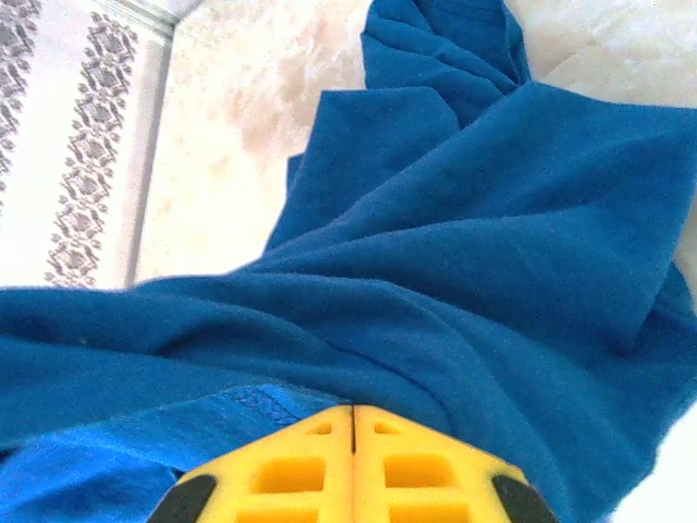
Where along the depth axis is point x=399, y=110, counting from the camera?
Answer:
Around 0.263 meters.
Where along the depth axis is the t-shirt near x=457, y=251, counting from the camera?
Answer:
Around 0.155 meters.
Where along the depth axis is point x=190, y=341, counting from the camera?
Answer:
Around 0.100 meters.
